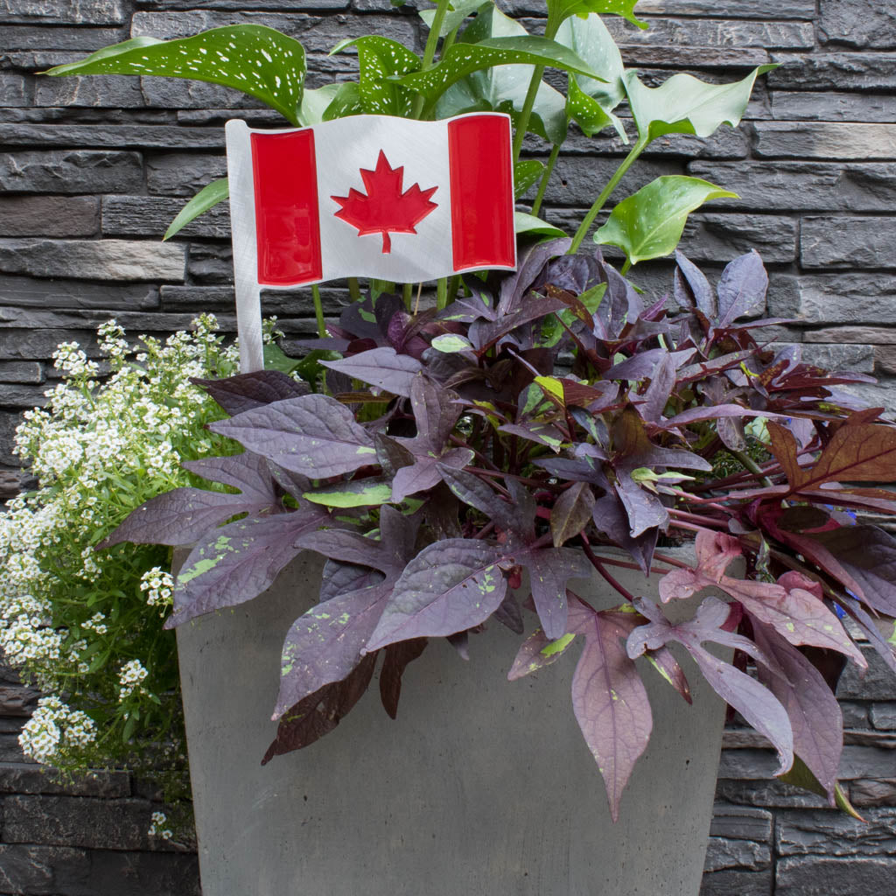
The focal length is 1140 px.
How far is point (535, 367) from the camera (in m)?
0.632
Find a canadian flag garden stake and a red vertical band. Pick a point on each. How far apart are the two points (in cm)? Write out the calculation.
Canadian flag garden stake: pixel (367, 203), depth ≈ 64.3 cm
Red vertical band: pixel (482, 192), depth ≈ 65.1 cm
Offset in the image plane ≈ 6.6 cm
Depth offset = 65.1 − 64.3 = 0.8 cm
Total distance = √(offset in the image plane² + depth offset²) = √(6.6² + 0.8²) = 6.6 cm
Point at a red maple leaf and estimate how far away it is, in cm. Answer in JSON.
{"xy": [385, 203], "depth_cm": 64.3}
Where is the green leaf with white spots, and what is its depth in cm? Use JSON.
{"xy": [212, 63], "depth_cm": 65.7}
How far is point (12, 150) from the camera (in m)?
0.876
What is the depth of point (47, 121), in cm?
87.4
